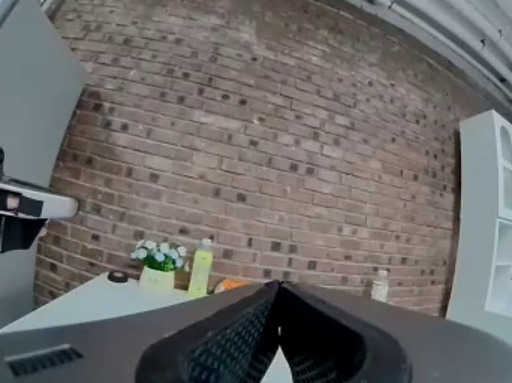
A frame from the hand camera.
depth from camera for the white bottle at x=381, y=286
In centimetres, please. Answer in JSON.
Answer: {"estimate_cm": 92.3}
